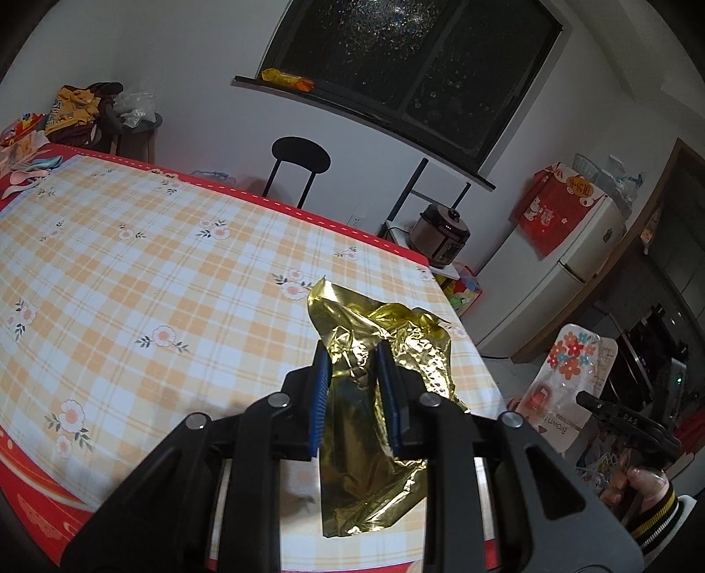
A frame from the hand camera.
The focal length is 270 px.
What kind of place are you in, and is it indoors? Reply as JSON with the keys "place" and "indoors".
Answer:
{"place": "a room in a home", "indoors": true}
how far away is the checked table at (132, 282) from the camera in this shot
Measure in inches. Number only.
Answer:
11.2
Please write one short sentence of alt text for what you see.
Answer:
A black gripper holds a crumpled, shiny gold wrapper over a table in a room with a dark window.
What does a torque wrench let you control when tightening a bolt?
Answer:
How much turning force is applied
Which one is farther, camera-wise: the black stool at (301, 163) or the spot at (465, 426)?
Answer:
black stool at (301, 163)
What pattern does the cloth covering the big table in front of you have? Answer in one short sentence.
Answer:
It has a pale orange and white check with pink flowers and dark leafy sprigs.
